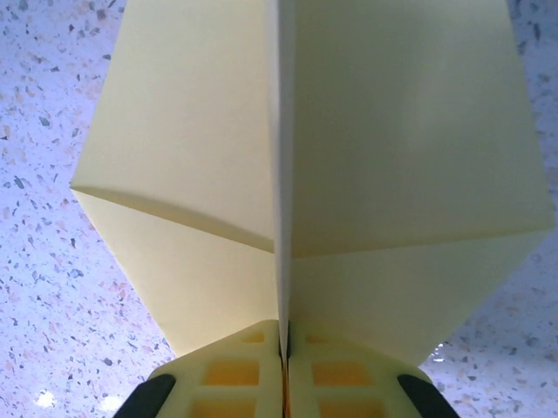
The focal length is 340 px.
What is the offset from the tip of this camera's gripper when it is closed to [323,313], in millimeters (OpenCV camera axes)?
(11, -6, 3)

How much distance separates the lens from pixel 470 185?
84 millimetres

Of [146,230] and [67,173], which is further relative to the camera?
[67,173]

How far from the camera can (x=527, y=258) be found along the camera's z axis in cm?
8.3

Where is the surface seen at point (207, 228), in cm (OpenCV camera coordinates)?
(-1.9, 0.4, 9.1)

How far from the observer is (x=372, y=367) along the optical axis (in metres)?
0.065

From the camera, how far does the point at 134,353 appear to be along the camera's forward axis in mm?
126

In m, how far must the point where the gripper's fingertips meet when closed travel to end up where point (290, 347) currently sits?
0.021

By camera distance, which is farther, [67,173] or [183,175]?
[67,173]

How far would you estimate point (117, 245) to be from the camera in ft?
0.314

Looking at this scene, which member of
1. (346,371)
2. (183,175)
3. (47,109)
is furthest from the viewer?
(47,109)

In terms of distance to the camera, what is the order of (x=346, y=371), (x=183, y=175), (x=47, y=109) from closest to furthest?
(x=346, y=371), (x=183, y=175), (x=47, y=109)

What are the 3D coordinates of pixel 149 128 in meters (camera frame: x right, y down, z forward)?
(-0.034, -0.022, 0.089)

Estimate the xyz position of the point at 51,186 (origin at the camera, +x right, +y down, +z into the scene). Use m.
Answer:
(-0.081, -0.009, 0.119)

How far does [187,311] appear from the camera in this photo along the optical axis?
0.101m

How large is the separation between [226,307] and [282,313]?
17mm

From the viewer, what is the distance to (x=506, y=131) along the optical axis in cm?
8.0

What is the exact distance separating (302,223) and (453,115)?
0.045m

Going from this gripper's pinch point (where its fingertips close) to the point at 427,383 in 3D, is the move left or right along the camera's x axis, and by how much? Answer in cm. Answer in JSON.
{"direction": "right", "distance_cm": 2.4}

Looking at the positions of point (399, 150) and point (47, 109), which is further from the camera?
point (47, 109)

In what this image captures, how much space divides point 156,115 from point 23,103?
2.43 inches

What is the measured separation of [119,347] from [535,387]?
0.438 ft

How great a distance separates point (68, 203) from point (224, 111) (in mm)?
71

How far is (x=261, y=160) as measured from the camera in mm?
88

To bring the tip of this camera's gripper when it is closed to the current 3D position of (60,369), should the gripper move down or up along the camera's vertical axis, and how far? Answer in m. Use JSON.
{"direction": "down", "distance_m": 0.030}

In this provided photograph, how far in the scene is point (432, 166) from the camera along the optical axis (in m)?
0.085

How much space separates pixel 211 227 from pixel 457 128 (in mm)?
66
